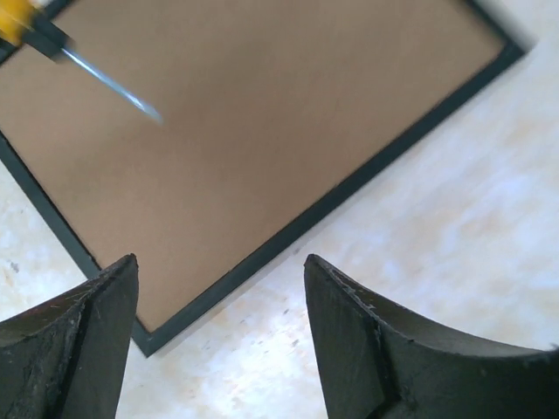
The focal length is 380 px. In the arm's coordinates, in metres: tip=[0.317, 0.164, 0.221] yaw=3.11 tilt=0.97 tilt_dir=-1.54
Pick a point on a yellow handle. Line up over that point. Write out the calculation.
Yellow handle: at (6, 22)
Where the gripper would land: (242, 255)
Error right in the image ≈ -0.078 m
Error up in the image ≈ 0.089 m
Image right, in the arm's axes = (cos(yaw), sin(yaw)) = (cos(3.11), sin(3.11)) = (-1.000, 0.032)
Image up, in the arm's axes = (-sin(yaw), cos(yaw)) = (-0.032, -1.000)
Move = error right × image right + error up × image up = -0.078 × (-1.000, 0.032) + 0.089 × (-0.032, -1.000) = (0.075, -0.091) m
Target = tip + move = (0.317, 0.164) + (0.075, -0.091) = (0.392, 0.073) m
Distance to move = √(0.075² + (-0.091)²) = 0.118 m
Lined up before the move (within 0.02 m)? 0.118 ≥ 0.02, so no
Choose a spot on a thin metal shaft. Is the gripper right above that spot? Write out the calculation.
Thin metal shaft: at (134, 100)
Where the gripper would land: (242, 255)
Error right in the image ≈ -0.104 m
Error up in the image ≈ 0.146 m
Image right, in the arm's axes = (cos(yaw), sin(yaw)) = (cos(3.11), sin(3.11)) = (-1.000, 0.032)
Image up, in the arm's axes = (-sin(yaw), cos(yaw)) = (-0.032, -1.000)
Move = error right × image right + error up × image up = -0.104 × (-1.000, 0.032) + 0.146 × (-0.032, -1.000) = (0.099, -0.149) m
Target = tip + move = (0.317, 0.164) + (0.099, -0.149) = (0.416, 0.015) m
Distance to move = √(0.099² + (-0.149)²) = 0.179 m
Lined up (within 0.02 m)? 0.179 ≥ 0.02, so no
